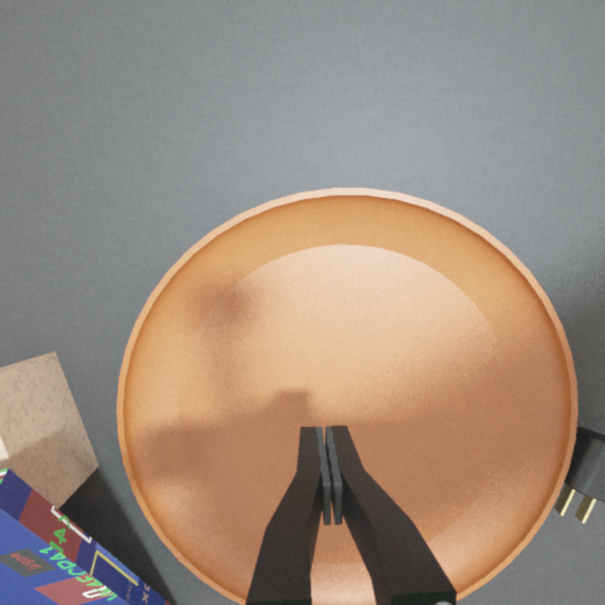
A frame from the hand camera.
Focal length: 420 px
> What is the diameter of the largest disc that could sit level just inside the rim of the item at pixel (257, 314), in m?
0.232 m.
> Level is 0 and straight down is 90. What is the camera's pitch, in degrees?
82°.
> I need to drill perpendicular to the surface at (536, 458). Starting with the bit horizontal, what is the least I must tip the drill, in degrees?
63°.
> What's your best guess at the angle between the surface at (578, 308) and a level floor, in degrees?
0°.
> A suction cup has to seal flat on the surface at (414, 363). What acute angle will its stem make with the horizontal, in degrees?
90°.
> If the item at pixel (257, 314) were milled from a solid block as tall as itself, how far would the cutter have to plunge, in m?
0.015 m.
